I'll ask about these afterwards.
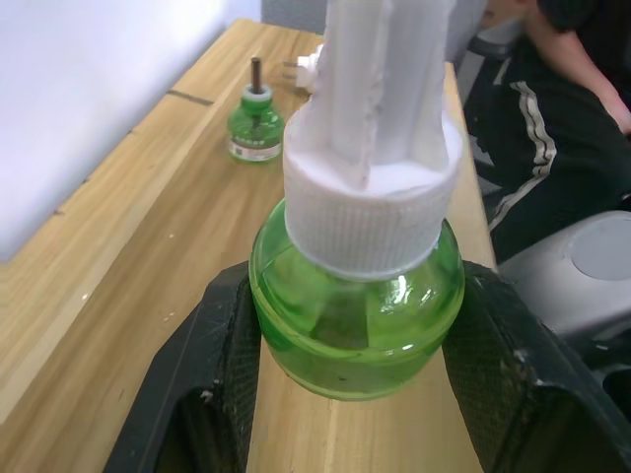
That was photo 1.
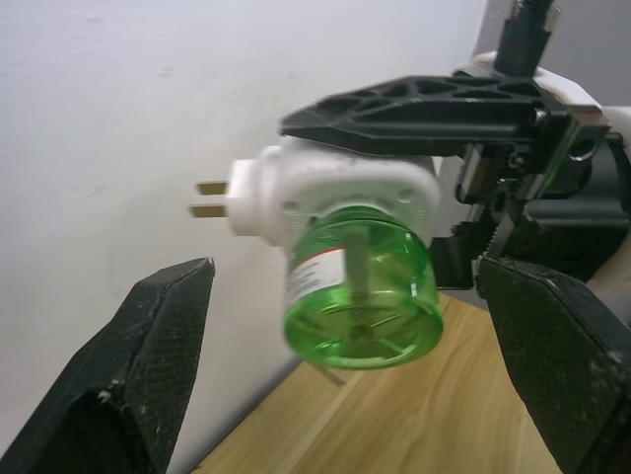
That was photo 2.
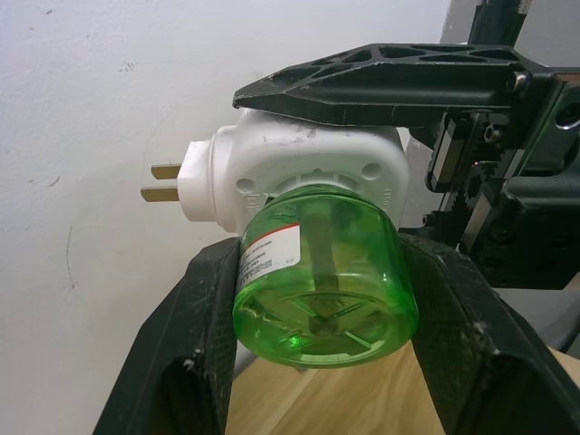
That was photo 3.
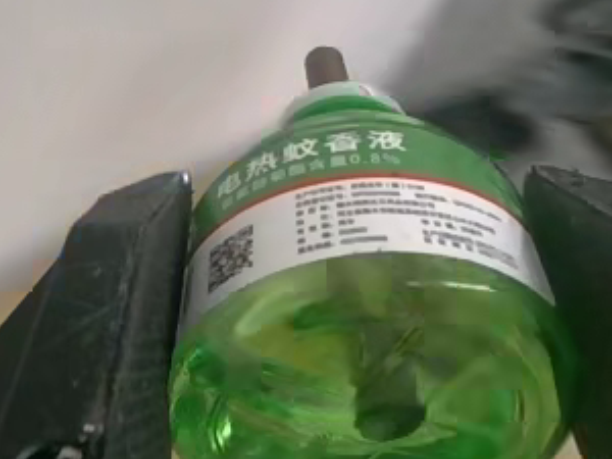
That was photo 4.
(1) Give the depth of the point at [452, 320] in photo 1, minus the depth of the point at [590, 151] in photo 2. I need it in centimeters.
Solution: -2.6 centimeters
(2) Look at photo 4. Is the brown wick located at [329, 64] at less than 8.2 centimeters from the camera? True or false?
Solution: false
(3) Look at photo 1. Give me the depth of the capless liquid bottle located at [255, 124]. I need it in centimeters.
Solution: 28.3 centimeters
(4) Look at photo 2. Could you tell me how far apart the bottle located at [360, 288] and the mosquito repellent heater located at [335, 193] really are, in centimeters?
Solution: 3.0 centimeters
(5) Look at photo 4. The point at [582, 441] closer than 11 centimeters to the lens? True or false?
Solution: true
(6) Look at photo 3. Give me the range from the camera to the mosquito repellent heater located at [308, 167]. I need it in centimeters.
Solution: 9.0 centimeters
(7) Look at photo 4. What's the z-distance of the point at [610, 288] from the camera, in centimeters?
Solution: 7.5 centimeters
